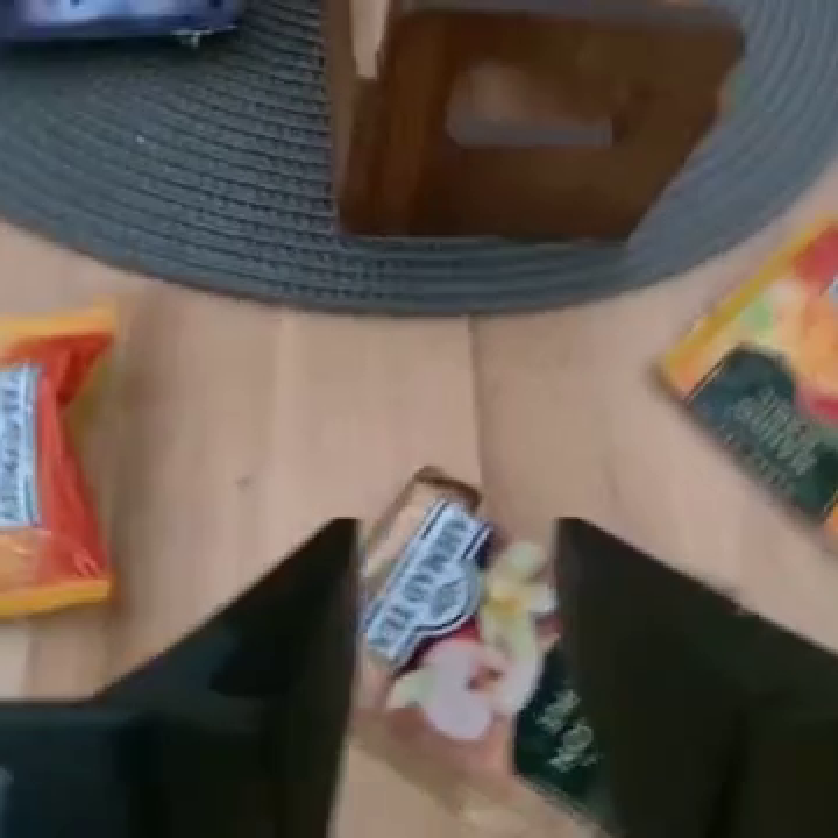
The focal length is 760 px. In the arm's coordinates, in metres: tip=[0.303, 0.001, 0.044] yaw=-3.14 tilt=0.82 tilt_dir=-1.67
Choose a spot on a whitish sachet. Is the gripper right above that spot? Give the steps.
Whitish sachet: pixel (457, 629)
Going straight down, the gripper lands at: (415, 629)
Offset right in the image ~ 0.009 m
Offset up in the image ~ 0.000 m
Image right, in the arm's axes = (cos(yaw), sin(yaw)) = (cos(-3.14), sin(-3.14)) = (-1.000, -0.002)
Image up, in the arm's axes = (-sin(yaw), cos(yaw)) = (0.002, -1.000)
Move = offset right * image right + offset up * image up = 0.009 * (-1.000, -0.002) + 0.000 * (0.002, -1.000) = (-0.009, 0.000) m
New position = tip + move = (0.303, 0.001) + (-0.009, 0.000) = (0.294, 0.001) m
Distance to move = sqrt((-0.009)**2 + 0.000**2) = 0.009 m
Lined up (within 0.02 m)? 0.009 < 0.02, so yes
